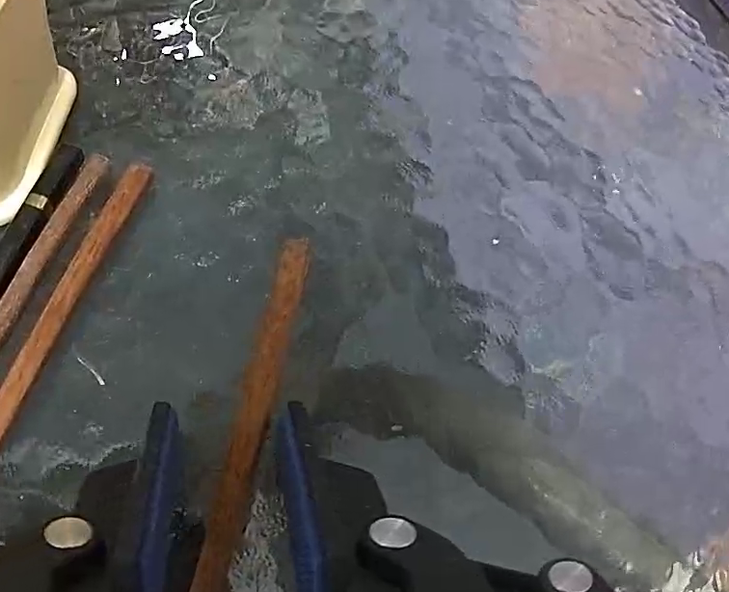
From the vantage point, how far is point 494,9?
0.747 ft

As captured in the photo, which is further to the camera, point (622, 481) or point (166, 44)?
point (166, 44)

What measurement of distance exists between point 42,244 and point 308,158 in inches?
3.10

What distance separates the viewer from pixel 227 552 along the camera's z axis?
0.117 meters

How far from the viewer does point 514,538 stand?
13.3cm

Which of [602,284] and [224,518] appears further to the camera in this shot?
[602,284]

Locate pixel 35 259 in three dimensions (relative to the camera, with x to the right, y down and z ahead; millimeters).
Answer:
(-82, -9, 132)

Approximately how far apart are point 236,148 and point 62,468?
0.332ft

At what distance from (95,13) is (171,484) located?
17.8 centimetres

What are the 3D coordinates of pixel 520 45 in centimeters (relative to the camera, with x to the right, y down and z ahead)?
(6.6, -9.7, 21.8)

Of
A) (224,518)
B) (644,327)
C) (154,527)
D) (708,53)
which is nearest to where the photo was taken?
(154,527)

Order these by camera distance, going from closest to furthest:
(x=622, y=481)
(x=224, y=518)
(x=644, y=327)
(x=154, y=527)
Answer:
(x=154, y=527) → (x=224, y=518) → (x=622, y=481) → (x=644, y=327)

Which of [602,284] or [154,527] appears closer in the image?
[154,527]

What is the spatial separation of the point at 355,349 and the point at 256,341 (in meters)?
0.024

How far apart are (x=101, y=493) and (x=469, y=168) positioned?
0.141m

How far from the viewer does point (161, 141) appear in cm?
16.3

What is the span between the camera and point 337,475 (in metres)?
0.099

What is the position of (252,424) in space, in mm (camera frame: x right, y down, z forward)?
(-25, 29, 130)

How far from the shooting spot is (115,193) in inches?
5.73

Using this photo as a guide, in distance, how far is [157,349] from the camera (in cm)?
13.5

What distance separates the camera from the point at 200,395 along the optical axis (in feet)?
0.435

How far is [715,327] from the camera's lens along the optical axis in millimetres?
176
